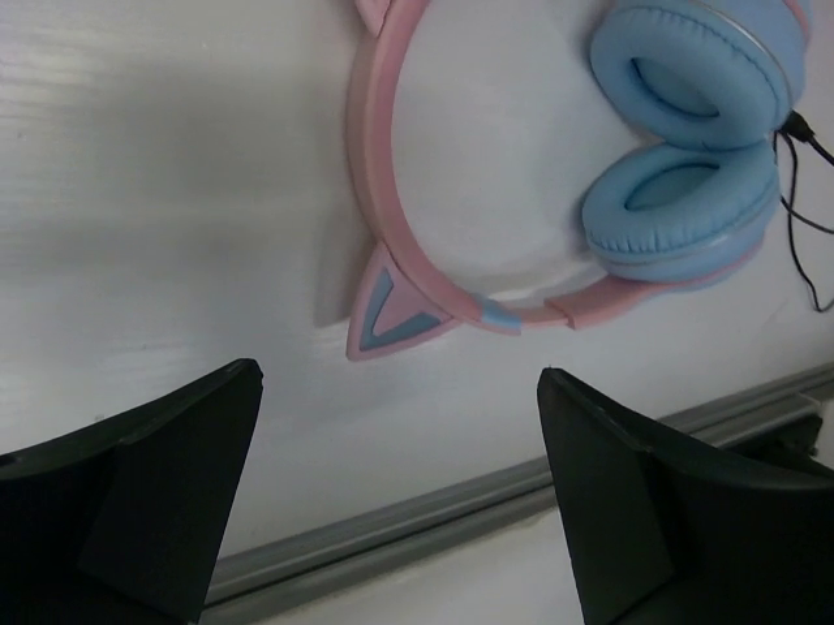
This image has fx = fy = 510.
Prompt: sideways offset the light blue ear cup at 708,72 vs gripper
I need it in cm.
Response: The horizontal offset in the image from the tool tip to the light blue ear cup at 708,72 is 11.9 centimeters right.

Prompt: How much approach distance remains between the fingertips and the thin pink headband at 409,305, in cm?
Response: Along the tool axis, the thin pink headband at 409,305 sits beyond the tool tip by 5.9 centimeters.

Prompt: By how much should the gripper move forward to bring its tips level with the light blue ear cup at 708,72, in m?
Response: Measured along the approach axis, the fingertips are short of the light blue ear cup at 708,72 by 0.119 meters.

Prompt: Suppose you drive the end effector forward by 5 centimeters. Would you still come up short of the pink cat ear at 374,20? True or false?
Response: true

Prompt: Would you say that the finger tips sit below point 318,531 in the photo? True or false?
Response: False.

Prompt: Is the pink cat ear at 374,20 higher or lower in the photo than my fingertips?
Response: The pink cat ear at 374,20 is higher in the photo.

